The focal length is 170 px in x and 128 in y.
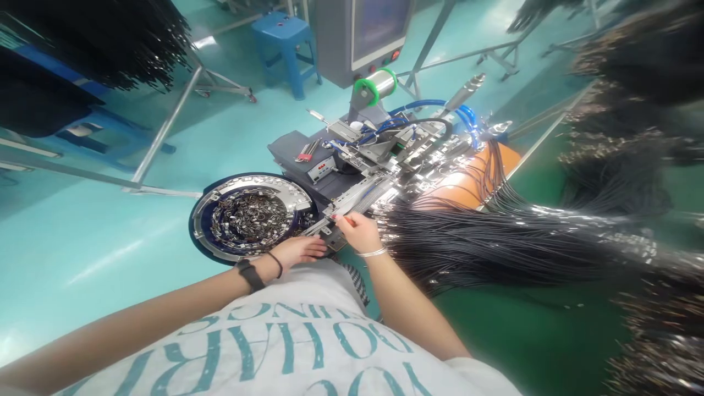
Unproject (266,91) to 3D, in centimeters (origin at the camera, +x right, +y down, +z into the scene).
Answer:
(-67.2, -120.2, 148.0)

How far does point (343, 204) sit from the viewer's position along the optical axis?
0.46 metres

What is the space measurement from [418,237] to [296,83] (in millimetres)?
1825

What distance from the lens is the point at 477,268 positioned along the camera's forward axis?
40.2 cm

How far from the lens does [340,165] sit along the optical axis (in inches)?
24.39

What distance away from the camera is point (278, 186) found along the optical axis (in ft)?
1.44

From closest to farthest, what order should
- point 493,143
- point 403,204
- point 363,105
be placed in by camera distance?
point 363,105, point 403,204, point 493,143

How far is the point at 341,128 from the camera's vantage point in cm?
51.4

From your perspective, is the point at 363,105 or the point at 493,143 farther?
the point at 493,143

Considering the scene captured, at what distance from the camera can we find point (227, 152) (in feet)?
5.24

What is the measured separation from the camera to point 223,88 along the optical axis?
53.61 inches

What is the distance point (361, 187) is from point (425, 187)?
0.541ft

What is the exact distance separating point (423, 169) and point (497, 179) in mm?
250

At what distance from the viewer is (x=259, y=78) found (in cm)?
145.0

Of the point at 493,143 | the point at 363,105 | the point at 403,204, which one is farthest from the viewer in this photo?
the point at 493,143

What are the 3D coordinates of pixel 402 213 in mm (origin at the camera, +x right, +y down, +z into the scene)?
(157, 60, 474)

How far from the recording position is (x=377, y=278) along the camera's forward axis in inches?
11.87

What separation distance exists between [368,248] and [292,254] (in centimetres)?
13.7

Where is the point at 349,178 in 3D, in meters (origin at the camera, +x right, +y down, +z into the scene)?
(0.015, -0.093, 0.645)

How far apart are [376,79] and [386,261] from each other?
46.5 cm

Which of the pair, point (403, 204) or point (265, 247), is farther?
point (403, 204)

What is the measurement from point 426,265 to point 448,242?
0.09 meters
